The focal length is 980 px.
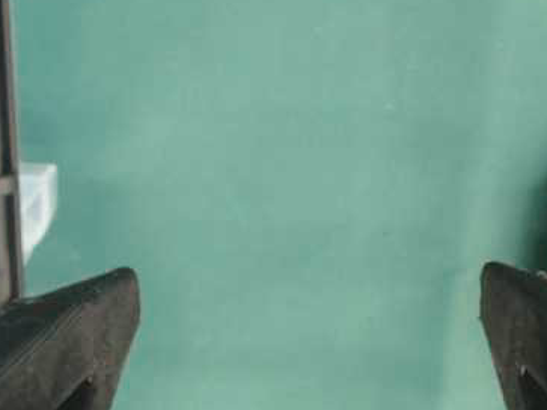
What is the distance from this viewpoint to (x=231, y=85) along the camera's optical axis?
1.229 feet

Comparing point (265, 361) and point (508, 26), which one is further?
point (265, 361)

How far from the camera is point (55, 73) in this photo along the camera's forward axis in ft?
1.230

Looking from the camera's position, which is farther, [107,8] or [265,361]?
[265,361]

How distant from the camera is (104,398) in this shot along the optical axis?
0.146m

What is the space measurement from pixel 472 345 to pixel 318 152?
109mm

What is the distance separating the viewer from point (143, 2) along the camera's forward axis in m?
0.365

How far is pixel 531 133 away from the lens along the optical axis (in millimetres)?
378

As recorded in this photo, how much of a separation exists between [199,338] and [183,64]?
0.117 metres

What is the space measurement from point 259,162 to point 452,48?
3.36 inches

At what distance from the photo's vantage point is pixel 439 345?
1.357 feet

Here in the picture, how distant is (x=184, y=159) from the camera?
1.266 ft

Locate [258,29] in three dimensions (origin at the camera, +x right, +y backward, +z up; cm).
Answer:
(-0.5, -36.7, 6.5)

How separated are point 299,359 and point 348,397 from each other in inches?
1.14

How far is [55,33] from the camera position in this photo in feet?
1.213

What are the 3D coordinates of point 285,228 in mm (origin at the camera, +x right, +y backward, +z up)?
(5, -396, -9)

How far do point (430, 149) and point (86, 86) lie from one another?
13.4cm

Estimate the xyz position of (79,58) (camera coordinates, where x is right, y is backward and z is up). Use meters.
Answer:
(-0.072, -0.373, 0.055)

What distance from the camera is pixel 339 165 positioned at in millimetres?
385

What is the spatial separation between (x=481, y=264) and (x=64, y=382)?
29.4cm
